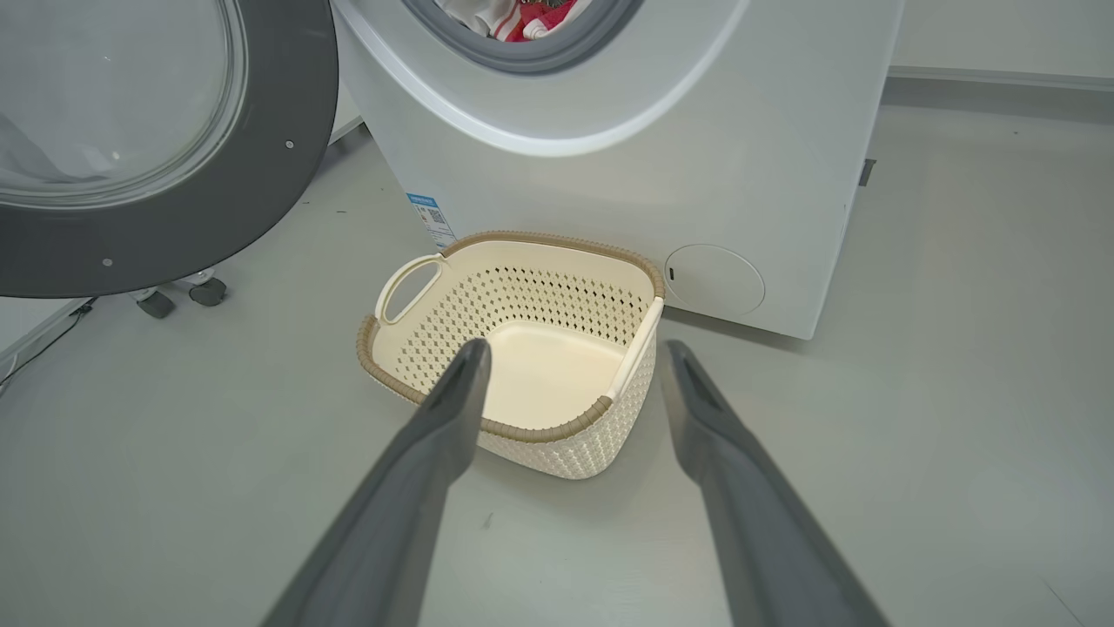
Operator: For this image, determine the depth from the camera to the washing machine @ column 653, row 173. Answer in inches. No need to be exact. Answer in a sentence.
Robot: The distance between the lens and the washing machine @ column 653, row 173 is 15 inches.
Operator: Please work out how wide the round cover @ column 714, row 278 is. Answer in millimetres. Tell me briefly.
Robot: The round cover @ column 714, row 278 measures 100 millimetres across.
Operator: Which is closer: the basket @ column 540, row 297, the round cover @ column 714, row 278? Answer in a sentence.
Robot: Checking the basket @ column 540, row 297 against the round cover @ column 714, row 278, the one with less depth is the round cover.
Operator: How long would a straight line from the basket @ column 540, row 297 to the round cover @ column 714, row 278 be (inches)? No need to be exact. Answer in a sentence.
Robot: Measured in 3D, the distance from the basket @ column 540, row 297 to the round cover @ column 714, row 278 is 8 inches.
